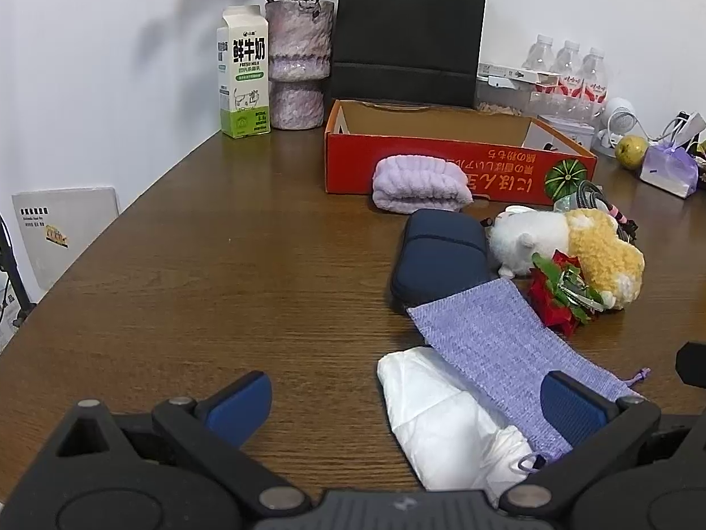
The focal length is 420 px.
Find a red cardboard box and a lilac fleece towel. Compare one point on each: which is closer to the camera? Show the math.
Red cardboard box: pixel (500, 152), depth ≈ 45.7 cm
Lilac fleece towel: pixel (407, 185), depth ≈ 41.4 cm
Comparison: 41.4 < 45.7
Closer: lilac fleece towel
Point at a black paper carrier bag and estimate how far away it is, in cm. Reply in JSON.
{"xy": [409, 21], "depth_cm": 63.4}
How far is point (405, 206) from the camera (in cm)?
42.9
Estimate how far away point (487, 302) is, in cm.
27.5
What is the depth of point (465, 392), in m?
0.223
